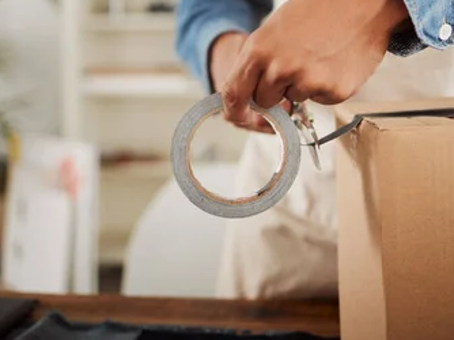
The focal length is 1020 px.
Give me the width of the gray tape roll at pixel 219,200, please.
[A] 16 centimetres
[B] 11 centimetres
[B]
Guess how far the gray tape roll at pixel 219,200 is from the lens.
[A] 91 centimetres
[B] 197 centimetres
[A]
